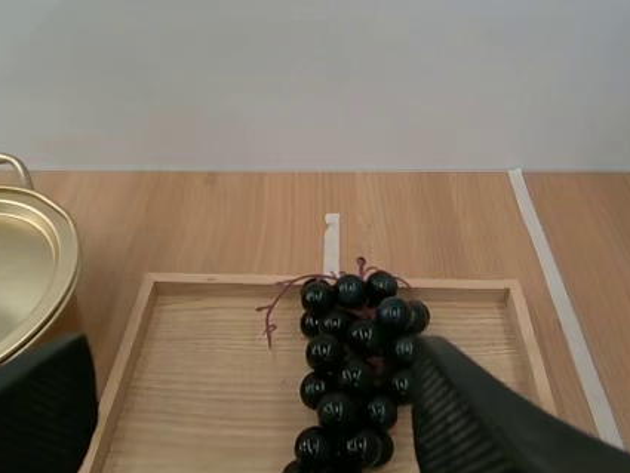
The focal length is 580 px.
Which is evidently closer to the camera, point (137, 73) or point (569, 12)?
point (569, 12)

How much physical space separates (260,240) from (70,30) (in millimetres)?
220

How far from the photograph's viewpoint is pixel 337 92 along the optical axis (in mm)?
466

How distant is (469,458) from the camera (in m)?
0.083

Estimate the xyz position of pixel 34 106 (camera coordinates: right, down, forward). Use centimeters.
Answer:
(-24.1, -11.2, 48.7)

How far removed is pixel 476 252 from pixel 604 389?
13.1cm

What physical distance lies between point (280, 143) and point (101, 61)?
161mm

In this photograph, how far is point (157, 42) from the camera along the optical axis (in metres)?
0.440

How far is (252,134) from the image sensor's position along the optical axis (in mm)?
499

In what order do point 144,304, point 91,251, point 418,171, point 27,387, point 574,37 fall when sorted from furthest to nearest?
1. point 418,171
2. point 91,251
3. point 574,37
4. point 144,304
5. point 27,387

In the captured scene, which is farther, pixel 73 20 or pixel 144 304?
pixel 73 20

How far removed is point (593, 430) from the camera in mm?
337

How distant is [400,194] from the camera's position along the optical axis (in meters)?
0.496

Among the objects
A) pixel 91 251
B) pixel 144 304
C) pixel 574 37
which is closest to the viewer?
pixel 144 304

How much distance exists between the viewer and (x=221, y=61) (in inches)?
17.70

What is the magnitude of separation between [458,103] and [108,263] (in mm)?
308

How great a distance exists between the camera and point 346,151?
50.7 cm

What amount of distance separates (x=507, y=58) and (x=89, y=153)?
370 mm

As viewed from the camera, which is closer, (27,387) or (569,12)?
(27,387)

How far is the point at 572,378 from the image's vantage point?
36.2 cm

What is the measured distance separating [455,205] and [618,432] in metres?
0.212

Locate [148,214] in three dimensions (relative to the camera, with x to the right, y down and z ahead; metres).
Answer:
(-0.141, -0.019, 0.488)

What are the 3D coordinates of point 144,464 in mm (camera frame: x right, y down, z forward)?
(-94, 126, 324)
